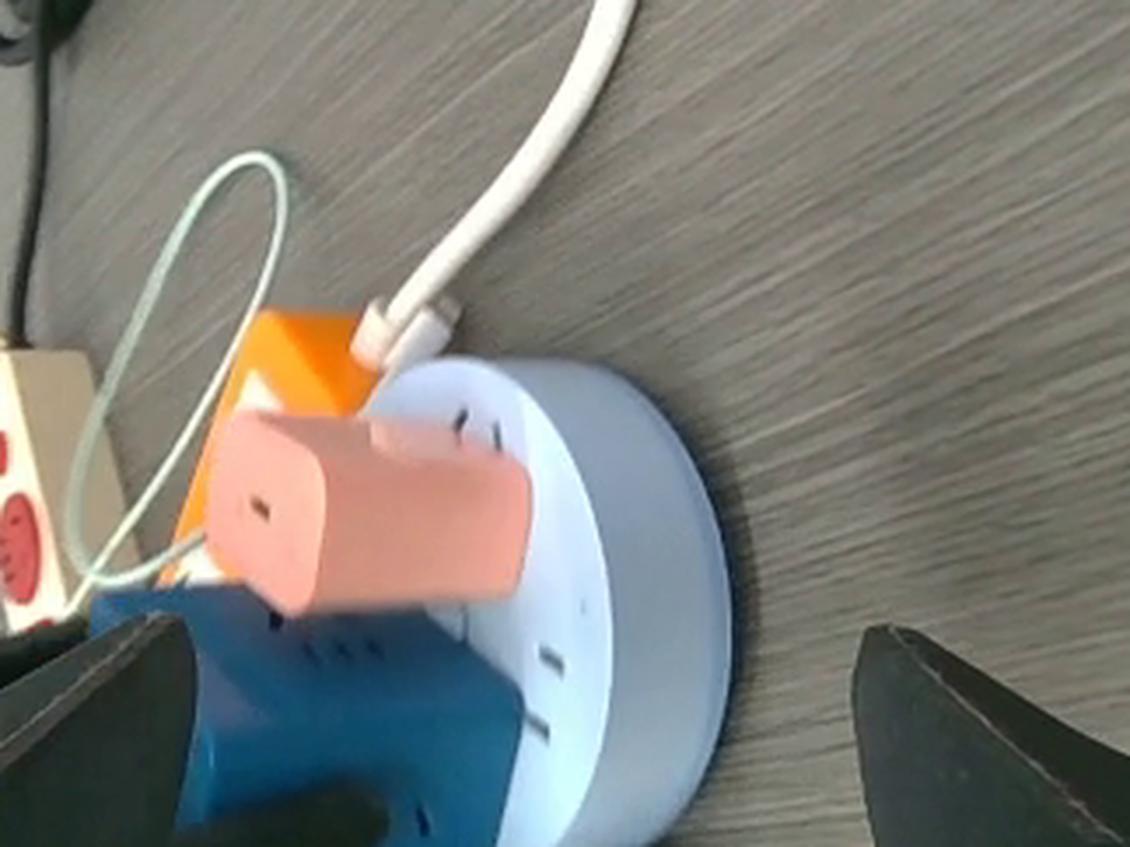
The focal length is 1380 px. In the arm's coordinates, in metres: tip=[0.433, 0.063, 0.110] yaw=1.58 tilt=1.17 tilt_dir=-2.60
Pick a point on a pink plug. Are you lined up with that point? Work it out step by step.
Pink plug: at (334, 512)
Spot straight below the gripper: (991, 621)
Gap right in the picture: about -0.070 m
Gap up in the picture: about 0.016 m
Picture right, in the arm's axes = (cos(yaw), sin(yaw)) = (cos(1.58), sin(1.58)) = (-0.009, 1.000)
Picture up, in the arm's axes = (-sin(yaw), cos(yaw)) = (-1.000, -0.009)
Move = gap right * picture right + gap up * picture up = -0.070 * (-0.009, 1.000) + 0.016 * (-1.000, -0.009) = (-0.015, -0.070) m
Target = tip + move = (0.433, 0.063) + (-0.015, -0.070) = (0.418, -0.007) m
Length of the move = sqrt((-0.015)^2 + (-0.070)^2) = 0.072 m
Lined up (within 0.02 m)? 0.072 >= 0.02, so no
